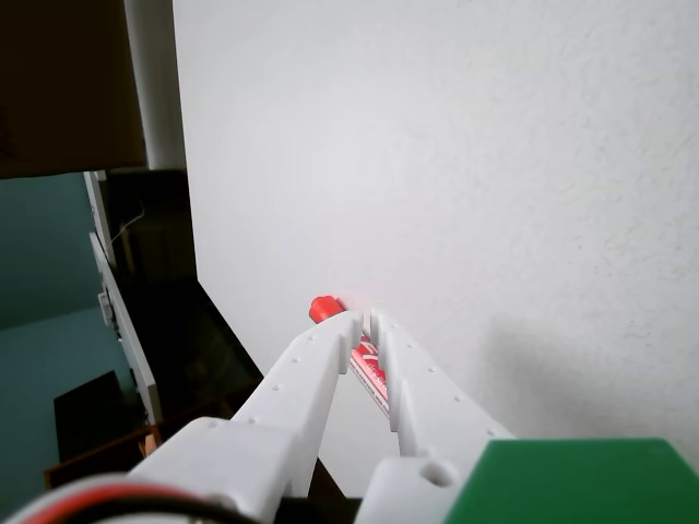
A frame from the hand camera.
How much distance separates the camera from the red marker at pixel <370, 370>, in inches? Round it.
7 inches

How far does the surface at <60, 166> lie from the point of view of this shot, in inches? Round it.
31 inches

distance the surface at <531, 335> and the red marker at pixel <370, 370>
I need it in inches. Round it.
3 inches

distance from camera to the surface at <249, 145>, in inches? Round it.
9 inches

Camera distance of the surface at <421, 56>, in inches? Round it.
5 inches

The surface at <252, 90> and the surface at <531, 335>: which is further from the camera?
the surface at <252, 90>

